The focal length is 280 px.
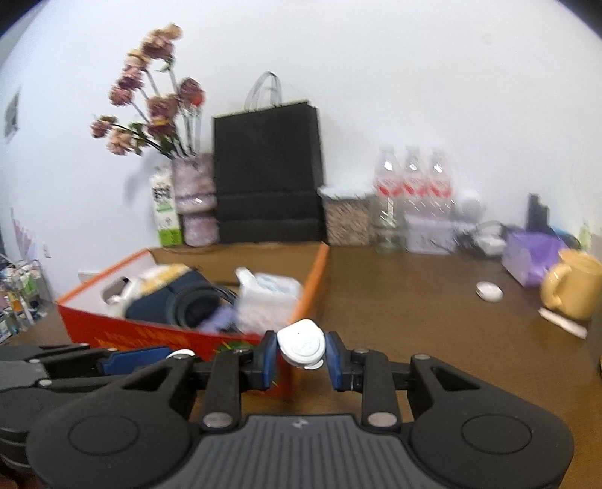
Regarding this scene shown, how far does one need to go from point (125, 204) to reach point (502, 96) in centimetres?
124.1

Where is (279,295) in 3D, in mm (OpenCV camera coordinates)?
(-24, 25, 296)

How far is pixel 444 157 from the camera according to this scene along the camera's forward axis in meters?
0.559

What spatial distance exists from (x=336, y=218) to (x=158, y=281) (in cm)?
39.1

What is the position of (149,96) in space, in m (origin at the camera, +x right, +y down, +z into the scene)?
(-0.499, -0.575, 0.684)

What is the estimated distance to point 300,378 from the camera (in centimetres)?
24.8

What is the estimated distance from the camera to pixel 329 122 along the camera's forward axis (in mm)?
621

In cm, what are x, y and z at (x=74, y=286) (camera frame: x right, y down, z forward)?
(-123.9, 8.0, 115.1)

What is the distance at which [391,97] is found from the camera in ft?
1.829

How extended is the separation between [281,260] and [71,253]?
1321 mm

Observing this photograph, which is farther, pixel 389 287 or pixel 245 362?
pixel 389 287

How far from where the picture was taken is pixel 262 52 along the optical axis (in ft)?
1.884

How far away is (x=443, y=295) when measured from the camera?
1.238ft

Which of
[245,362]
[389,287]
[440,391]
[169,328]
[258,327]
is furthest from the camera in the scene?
[389,287]

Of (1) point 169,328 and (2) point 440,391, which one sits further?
(1) point 169,328

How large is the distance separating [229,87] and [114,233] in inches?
28.18

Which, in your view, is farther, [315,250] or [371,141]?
[371,141]

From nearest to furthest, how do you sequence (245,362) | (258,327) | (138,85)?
(245,362), (258,327), (138,85)

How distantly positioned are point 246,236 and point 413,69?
59.5 cm

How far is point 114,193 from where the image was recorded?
0.861 m

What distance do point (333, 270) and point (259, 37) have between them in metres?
0.659

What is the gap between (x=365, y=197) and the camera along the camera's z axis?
0.569 metres

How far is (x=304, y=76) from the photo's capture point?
0.584m
